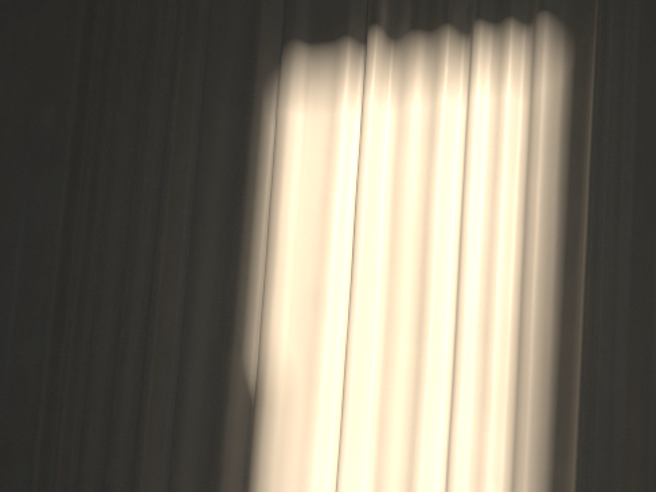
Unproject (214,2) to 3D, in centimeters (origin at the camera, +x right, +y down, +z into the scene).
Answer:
(-69, -149, 787)

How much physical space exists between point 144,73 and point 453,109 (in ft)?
7.12

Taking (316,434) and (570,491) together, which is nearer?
(570,491)

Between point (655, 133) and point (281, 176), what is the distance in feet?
7.33

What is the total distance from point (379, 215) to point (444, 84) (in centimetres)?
83

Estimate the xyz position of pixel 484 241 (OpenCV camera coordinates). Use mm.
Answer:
(871, -29, 6623)

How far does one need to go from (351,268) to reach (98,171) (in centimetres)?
197

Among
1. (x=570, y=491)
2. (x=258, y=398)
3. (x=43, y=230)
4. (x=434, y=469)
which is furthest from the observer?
(x=43, y=230)

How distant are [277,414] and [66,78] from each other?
2867mm

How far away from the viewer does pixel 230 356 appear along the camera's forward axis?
712 centimetres

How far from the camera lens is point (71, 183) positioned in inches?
316

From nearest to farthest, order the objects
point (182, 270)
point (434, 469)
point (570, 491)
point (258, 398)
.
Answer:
point (570, 491)
point (434, 469)
point (258, 398)
point (182, 270)

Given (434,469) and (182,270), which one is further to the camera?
(182,270)

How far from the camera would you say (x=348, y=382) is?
6674 mm

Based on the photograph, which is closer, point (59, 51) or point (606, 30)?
point (606, 30)

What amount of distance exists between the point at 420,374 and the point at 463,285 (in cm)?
55

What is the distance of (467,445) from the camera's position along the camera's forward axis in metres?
6.32

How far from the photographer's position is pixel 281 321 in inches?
277

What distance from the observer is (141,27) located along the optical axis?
8.16 meters

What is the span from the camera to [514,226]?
6.59 meters

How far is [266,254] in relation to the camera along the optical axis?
7.19 m

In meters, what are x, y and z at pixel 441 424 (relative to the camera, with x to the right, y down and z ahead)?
(0.62, 0.98, 6.49)

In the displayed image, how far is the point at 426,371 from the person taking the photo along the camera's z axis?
6535 millimetres
